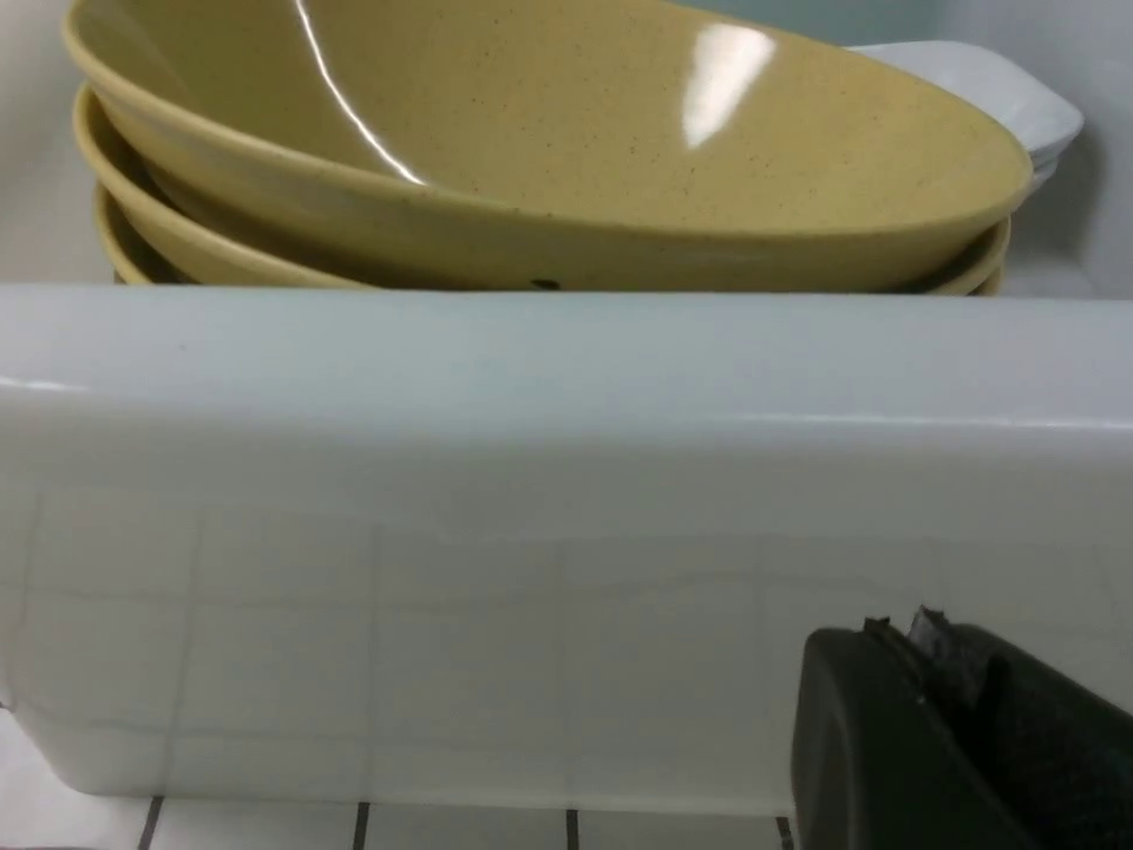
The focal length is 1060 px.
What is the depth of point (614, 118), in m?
0.335
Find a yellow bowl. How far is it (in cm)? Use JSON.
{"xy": [484, 143], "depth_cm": 33.4}
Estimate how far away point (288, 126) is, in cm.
30.0
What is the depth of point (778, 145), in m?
0.314
